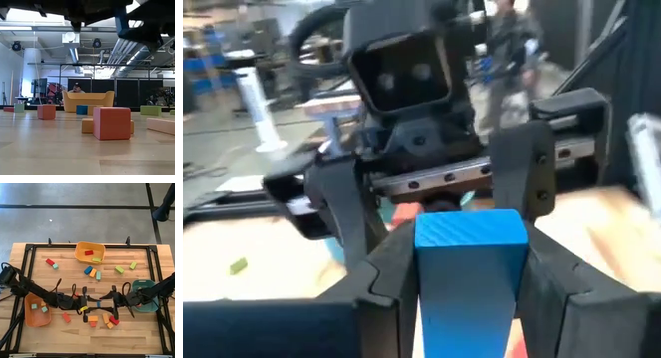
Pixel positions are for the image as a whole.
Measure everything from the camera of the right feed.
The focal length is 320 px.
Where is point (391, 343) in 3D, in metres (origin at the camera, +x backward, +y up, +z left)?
(-0.066, -0.034, 0.006)

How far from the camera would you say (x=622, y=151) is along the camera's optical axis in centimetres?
46.1

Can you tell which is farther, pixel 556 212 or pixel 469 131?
pixel 556 212

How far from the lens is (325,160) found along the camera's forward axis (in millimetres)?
170

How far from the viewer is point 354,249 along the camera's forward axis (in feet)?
0.46

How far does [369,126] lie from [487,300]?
117 millimetres

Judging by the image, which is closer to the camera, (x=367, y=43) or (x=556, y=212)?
(x=367, y=43)

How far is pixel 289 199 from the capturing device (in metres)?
0.19

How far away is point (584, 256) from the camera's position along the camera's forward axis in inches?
14.37

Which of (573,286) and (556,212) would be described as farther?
(556,212)

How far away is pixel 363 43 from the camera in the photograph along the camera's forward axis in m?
0.14

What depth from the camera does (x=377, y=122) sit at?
0.575 ft

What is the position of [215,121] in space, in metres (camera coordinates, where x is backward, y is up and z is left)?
(-4.687, 0.819, 2.952)

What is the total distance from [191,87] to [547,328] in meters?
5.43

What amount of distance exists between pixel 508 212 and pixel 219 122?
5.44 meters

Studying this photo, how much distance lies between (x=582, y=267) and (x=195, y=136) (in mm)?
5307

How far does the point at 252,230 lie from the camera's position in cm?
52.9

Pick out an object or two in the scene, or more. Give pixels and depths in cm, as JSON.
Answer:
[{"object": "blue block", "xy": [468, 274], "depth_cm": 8.5}]
